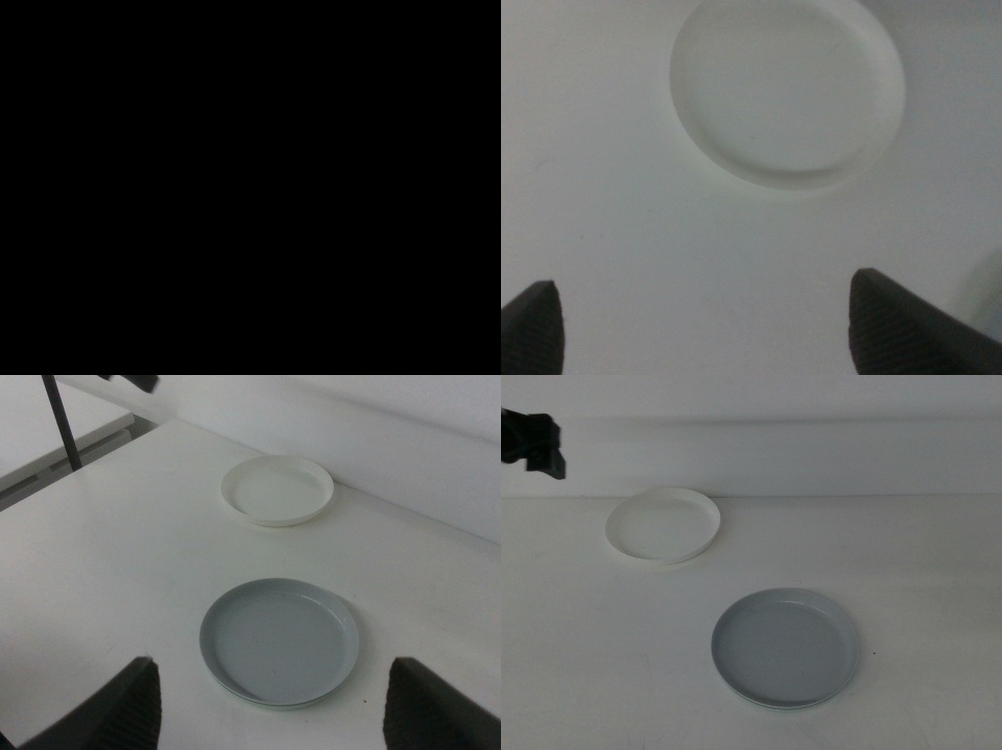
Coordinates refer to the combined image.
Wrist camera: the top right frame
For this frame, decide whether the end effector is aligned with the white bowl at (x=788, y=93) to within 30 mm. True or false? False
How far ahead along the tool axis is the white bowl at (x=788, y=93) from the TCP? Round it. 11 in
